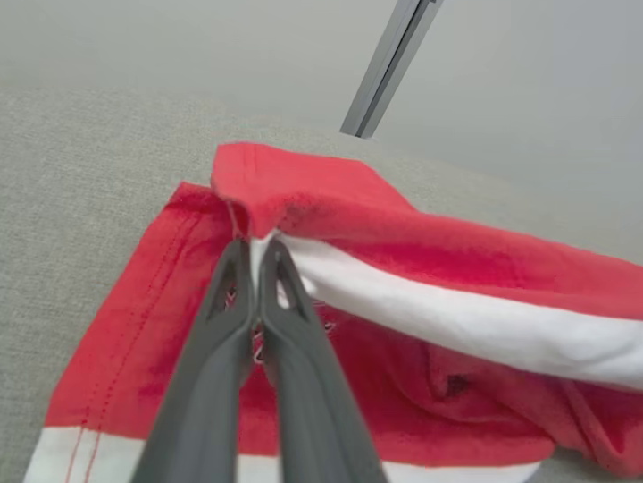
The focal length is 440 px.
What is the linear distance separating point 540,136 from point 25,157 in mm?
822

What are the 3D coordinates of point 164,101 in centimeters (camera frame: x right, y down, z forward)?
(-12.7, -11.5, 34.4)

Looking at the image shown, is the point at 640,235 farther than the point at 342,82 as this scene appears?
No

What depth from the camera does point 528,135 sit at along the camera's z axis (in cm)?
81.8

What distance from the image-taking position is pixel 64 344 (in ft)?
0.53

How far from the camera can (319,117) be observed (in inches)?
29.05

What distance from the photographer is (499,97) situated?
0.77 m

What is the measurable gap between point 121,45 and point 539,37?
0.65 m

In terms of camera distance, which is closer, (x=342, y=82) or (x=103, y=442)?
(x=103, y=442)

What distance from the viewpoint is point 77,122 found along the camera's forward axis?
0.911ft

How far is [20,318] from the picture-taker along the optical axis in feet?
0.52

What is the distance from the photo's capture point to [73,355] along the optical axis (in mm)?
157

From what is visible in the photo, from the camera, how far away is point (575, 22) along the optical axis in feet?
2.30

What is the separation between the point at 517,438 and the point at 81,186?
24.9 cm

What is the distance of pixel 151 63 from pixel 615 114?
2.587ft

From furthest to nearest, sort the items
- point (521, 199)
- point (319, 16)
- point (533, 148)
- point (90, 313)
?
point (533, 148), point (319, 16), point (521, 199), point (90, 313)

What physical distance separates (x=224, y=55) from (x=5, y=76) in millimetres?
405

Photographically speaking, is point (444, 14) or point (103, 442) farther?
point (444, 14)

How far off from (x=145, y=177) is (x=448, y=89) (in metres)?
0.63

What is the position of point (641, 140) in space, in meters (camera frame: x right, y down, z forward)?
(0.574, -0.182, 0.843)

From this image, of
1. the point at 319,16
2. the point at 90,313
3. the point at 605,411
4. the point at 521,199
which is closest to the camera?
the point at 90,313

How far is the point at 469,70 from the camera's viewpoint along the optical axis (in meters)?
0.73

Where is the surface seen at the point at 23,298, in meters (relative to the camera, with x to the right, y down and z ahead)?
(-0.121, 0.023, 0.167)
